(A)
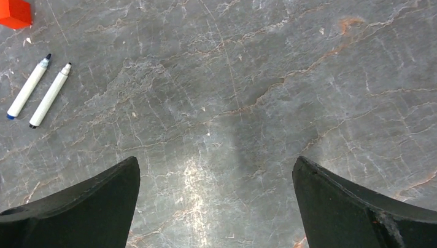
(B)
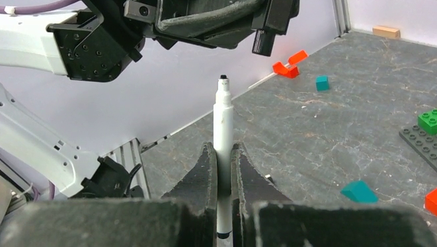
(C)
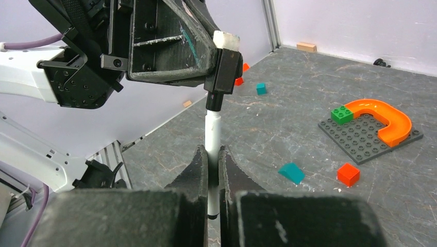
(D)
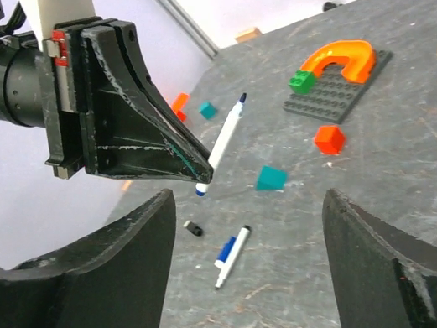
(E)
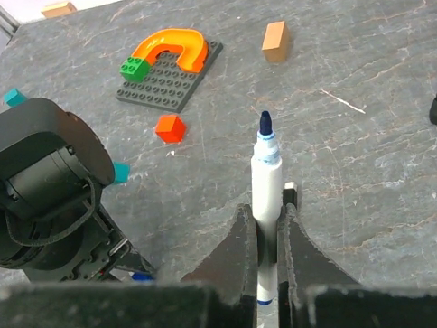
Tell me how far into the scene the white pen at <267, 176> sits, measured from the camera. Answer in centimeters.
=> 11.1
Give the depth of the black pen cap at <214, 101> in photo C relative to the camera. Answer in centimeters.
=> 12.1
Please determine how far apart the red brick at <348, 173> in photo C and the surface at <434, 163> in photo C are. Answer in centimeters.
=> 13.6
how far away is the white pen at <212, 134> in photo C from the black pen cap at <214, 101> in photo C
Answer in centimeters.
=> 2.0
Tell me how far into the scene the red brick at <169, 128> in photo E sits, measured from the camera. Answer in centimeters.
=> 49.9
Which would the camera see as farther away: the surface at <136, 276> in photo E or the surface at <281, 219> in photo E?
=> surface at <136, 276> in photo E
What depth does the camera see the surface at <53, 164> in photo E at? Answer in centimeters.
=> 25.1
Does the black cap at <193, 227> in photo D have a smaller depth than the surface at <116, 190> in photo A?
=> no
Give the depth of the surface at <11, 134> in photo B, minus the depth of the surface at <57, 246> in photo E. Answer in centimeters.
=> 7.7
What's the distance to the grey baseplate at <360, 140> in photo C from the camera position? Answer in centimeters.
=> 42.7
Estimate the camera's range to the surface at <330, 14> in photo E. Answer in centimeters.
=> 51.9
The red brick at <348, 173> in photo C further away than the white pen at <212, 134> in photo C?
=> yes
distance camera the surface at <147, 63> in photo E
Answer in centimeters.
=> 60.6
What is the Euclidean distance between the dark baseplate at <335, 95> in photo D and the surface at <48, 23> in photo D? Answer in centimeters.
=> 38.4
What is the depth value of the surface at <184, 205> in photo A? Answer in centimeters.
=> 25.2
